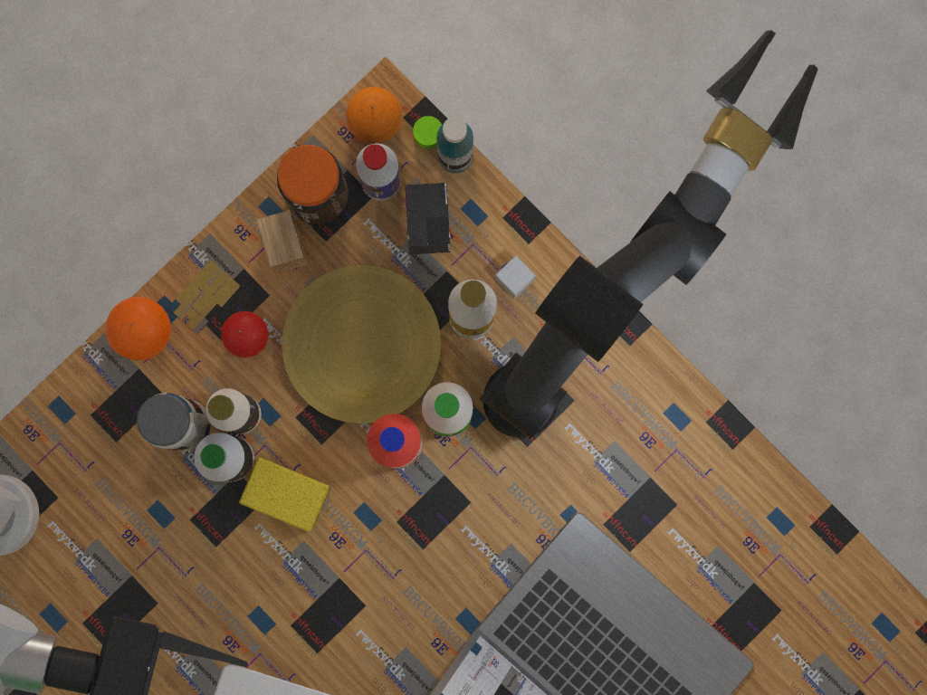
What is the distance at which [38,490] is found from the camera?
185.6cm

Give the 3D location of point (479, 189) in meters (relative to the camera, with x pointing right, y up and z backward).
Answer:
(0.021, 0.213, -1.897)

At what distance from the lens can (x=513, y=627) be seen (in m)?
1.827

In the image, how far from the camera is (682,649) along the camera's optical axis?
1.825 meters

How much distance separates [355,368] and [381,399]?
55 millimetres

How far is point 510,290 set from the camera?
1846mm

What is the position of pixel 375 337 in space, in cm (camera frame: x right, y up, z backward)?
(-11.8, 1.4, -187.3)

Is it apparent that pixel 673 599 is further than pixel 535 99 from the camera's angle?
No

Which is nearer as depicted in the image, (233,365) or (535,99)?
(233,365)

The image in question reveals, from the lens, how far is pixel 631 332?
6.161 feet

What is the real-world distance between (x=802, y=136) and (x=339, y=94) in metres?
0.902

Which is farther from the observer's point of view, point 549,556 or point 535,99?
point 535,99

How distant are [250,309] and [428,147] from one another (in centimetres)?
32.3

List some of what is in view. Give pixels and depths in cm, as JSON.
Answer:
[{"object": "sponge", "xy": [284, 494], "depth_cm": 181.7}, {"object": "block", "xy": [281, 242], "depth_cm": 183.2}]

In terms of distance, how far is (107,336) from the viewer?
5.976 feet

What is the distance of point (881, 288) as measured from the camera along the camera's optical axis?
8.857ft

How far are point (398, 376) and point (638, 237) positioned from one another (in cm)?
45.7

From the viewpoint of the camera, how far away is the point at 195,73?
273.9 centimetres
